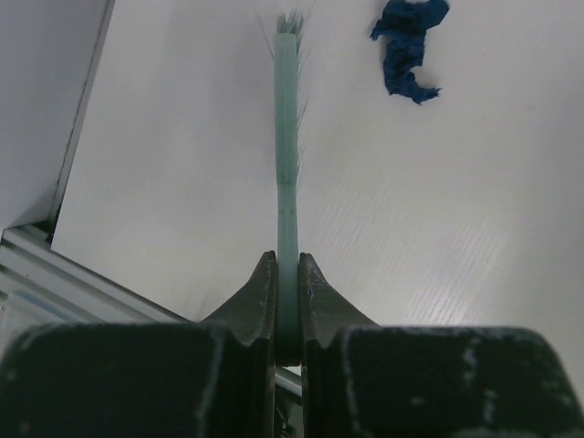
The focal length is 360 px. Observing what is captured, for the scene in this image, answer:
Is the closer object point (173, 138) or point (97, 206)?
point (173, 138)

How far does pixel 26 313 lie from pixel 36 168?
155 millimetres

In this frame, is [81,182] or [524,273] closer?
[524,273]

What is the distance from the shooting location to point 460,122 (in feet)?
0.89

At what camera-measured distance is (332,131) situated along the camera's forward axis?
11.43 inches

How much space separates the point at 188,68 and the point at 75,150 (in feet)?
0.47

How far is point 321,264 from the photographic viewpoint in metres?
0.31

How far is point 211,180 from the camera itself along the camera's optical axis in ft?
1.04

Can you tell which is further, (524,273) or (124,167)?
(124,167)

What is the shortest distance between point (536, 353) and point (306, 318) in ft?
0.21

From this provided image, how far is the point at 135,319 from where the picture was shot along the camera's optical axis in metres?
0.35

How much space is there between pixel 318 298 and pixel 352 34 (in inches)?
9.56

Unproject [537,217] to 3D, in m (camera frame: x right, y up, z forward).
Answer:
(0.188, 0.003, 0.274)

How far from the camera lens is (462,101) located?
10.60 inches

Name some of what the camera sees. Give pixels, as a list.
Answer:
- pale green brush (287, 137)

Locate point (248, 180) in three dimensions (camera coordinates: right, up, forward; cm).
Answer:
(-4.0, 3.6, 31.1)

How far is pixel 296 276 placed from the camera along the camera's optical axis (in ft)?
0.42

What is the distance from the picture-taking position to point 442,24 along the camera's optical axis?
26.2cm
